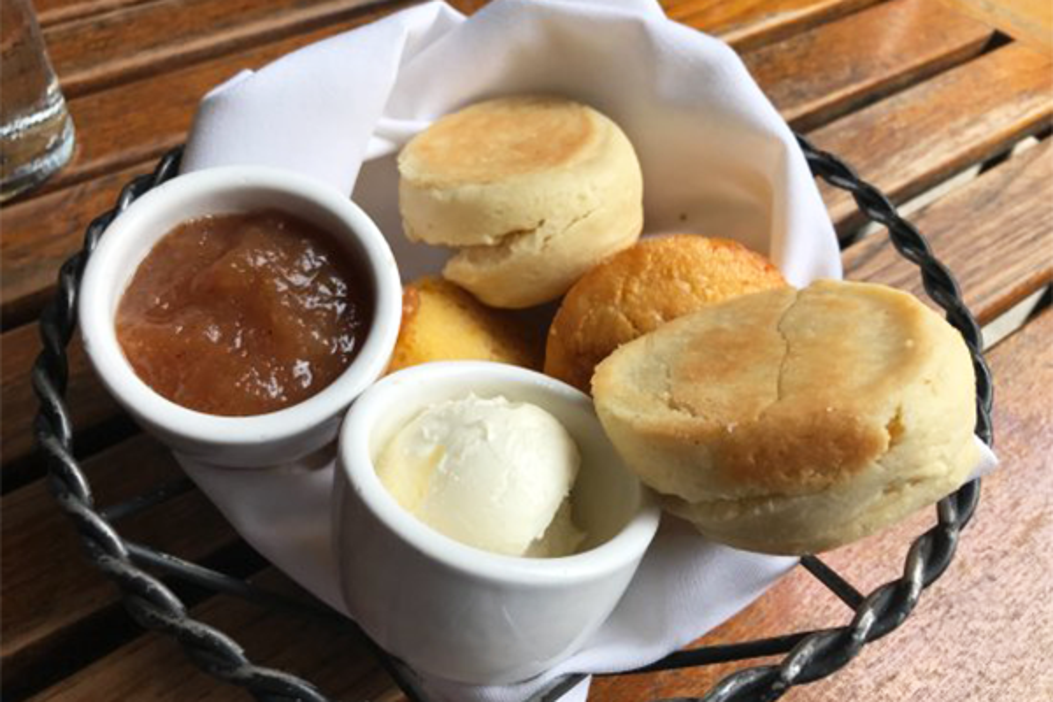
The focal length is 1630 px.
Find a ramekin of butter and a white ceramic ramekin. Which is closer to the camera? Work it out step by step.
Ramekin of butter: pixel (478, 580), depth ≈ 30.2 cm
White ceramic ramekin: pixel (237, 199), depth ≈ 37.1 cm
Compare the depths: 30.2 < 37.1
Closer to the camera: ramekin of butter
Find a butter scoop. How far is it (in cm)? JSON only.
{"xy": [487, 476], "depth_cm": 32.0}
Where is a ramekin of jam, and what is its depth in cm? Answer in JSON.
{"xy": [241, 311], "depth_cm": 35.1}
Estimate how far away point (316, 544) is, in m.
0.345
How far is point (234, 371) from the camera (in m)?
0.343
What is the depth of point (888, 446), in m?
0.307
